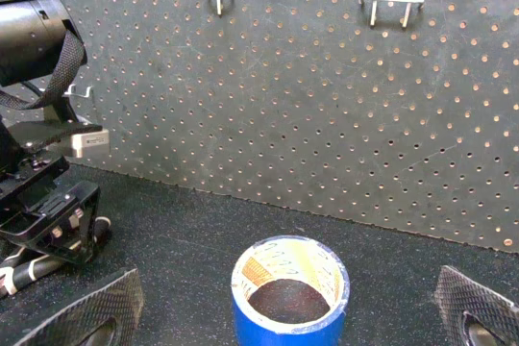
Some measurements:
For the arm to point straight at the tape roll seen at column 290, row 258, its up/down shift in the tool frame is 13cm down.
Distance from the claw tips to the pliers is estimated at 30cm.
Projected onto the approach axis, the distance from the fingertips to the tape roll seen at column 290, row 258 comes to 14cm.
